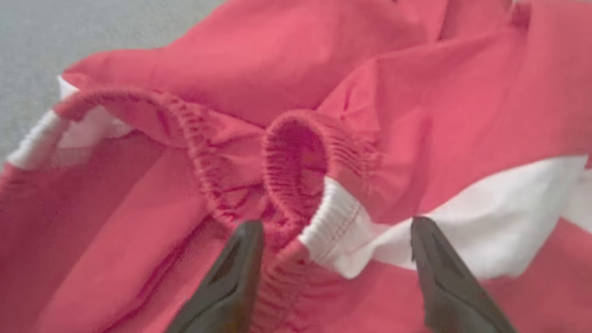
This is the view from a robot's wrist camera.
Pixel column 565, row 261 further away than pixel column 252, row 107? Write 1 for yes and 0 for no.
0

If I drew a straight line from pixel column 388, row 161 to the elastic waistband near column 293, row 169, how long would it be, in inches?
roughly 1.2 in

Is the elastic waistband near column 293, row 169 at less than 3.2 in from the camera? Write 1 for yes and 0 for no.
0

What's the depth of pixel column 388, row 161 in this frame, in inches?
roughly 4.8 in

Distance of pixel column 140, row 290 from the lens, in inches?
roughly 5.1 in

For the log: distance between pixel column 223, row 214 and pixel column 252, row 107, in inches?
roughly 1.7 in

